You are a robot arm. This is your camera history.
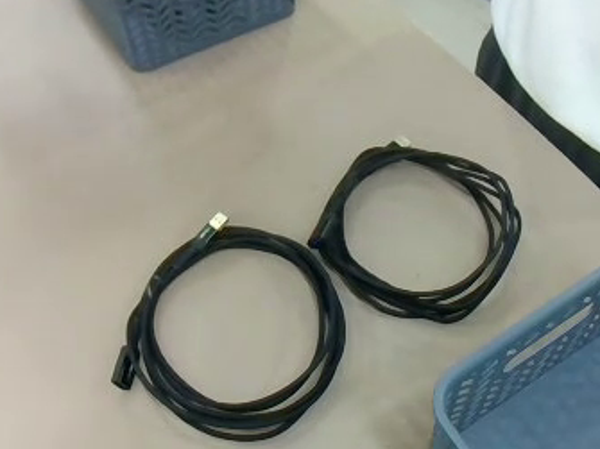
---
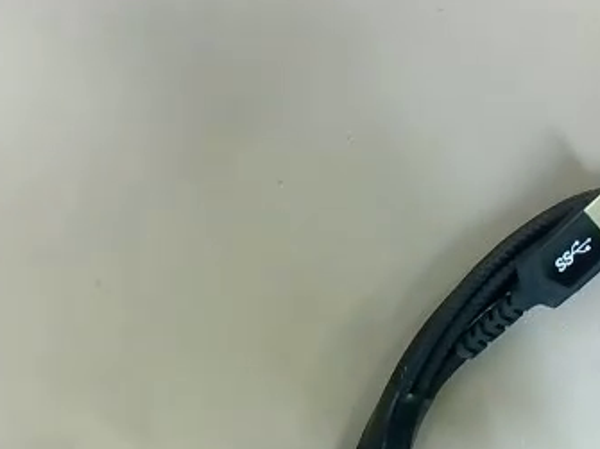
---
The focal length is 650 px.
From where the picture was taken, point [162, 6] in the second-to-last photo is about 24.3 inches away.
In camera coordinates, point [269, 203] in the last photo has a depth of 6.6 inches.
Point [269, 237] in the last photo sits 6.6 inches from the camera.
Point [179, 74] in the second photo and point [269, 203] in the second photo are 1.6 inches apart.
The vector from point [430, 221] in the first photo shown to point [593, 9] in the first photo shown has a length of 9.8 inches.
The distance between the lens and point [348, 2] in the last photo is 6.3 inches.
